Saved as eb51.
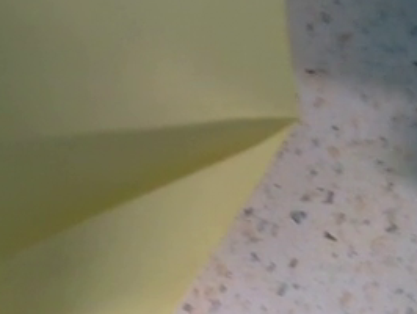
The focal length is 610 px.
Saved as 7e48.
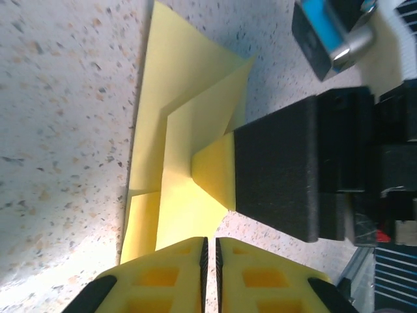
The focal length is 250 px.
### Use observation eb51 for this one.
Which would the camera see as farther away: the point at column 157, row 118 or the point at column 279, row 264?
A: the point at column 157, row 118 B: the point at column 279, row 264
B

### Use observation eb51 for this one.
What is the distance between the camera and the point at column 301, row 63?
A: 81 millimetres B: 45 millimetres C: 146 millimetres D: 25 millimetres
C

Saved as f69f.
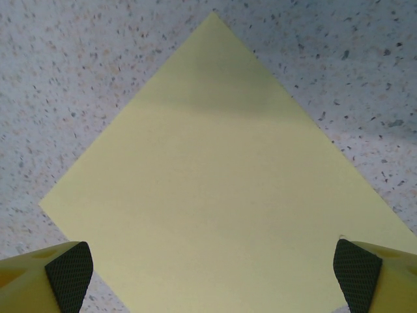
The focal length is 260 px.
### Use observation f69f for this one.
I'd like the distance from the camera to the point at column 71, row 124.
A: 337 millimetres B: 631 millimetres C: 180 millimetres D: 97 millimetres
C

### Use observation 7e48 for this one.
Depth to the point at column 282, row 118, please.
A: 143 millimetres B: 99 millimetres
B

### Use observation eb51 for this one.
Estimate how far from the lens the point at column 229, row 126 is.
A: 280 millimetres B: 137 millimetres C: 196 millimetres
B

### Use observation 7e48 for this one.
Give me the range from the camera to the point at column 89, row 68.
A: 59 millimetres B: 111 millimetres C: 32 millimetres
B

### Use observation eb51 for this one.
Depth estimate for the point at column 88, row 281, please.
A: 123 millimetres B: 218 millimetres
A

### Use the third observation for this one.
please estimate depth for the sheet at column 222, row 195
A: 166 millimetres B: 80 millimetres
A

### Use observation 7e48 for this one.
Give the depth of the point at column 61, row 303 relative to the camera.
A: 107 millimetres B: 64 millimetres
A

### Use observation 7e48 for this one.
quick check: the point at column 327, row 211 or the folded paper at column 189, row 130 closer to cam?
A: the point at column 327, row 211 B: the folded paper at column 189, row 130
A

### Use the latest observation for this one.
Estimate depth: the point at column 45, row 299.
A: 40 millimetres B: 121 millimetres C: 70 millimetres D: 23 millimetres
C

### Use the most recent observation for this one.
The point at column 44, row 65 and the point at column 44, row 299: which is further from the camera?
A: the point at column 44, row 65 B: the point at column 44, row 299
A

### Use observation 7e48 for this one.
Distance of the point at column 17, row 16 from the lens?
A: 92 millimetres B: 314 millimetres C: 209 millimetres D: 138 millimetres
A

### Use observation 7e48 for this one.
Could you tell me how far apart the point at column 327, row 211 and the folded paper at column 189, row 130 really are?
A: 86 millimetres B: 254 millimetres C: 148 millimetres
A

